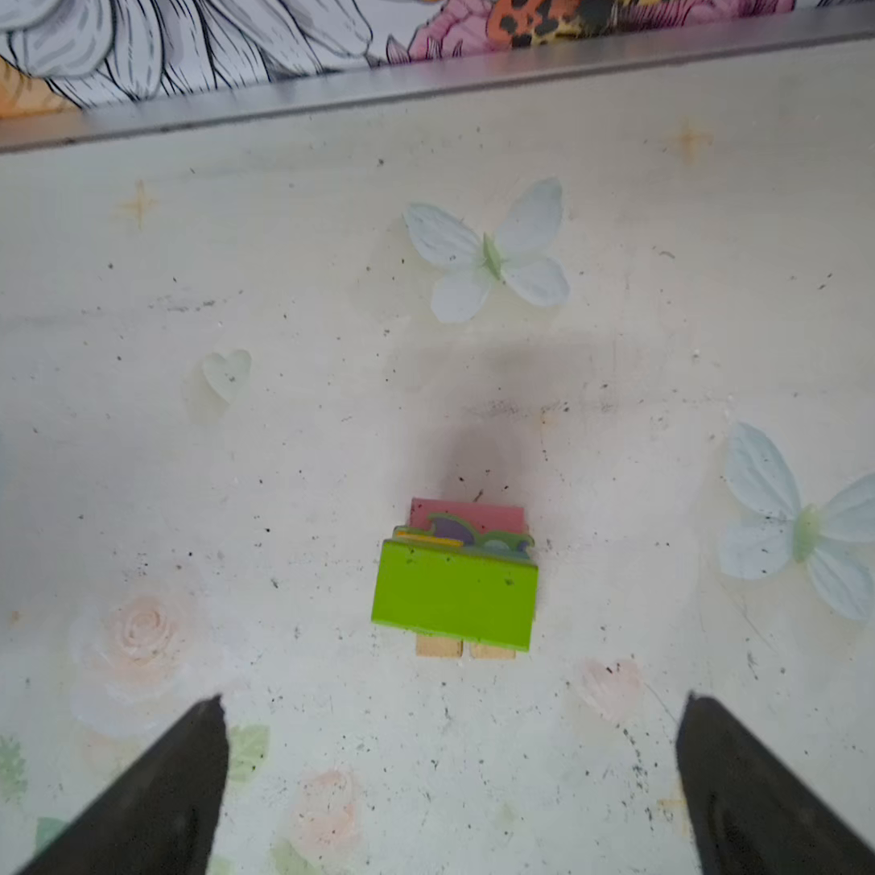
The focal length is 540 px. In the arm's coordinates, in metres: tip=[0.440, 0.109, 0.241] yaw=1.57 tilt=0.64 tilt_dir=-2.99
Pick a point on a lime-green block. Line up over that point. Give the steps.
Lime-green block: at (454, 594)
Where the gripper would land: (482, 615)
Gap right in the image ~ -0.011 m
Gap up in the image ~ 0.007 m
Image right, in the arm's axes = (cos(yaw), sin(yaw)) = (cos(1.57), sin(1.57)) = (0.001, 1.000)
Image up, in the arm's axes = (-sin(yaw), cos(yaw)) = (-1.000, 0.001)
Move = gap right * image right + gap up * image up = -0.011 * (0.001, 1.000) + 0.007 * (-1.000, 0.001) = (-0.007, -0.011) m
Goal = tip + move = (0.440, 0.109) + (-0.007, -0.011) = (0.433, 0.098) m
Distance to move = sqrt((-0.007)**2 + (-0.011)**2) = 0.013 m
Lined up to begin with (within 0.02 m)? 0.013 < 0.02, so yes
